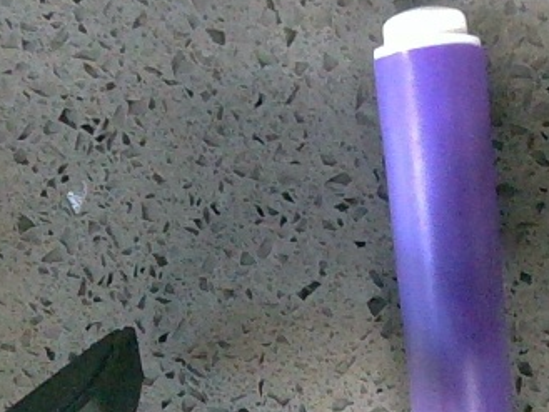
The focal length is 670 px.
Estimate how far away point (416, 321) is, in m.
0.10
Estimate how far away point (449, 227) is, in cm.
9.2
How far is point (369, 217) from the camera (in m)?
0.10
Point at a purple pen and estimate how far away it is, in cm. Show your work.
Position in the image: (431, 70)
Edges: (403, 315), (502, 305)
Apparent size = √((502 − 403)² + (315 − 305)²) = 100 px
True size ≈ 1.4 cm
Distance = focal length × true size / apparent size = 670 × 1.4 / 100 = 9.4 cm
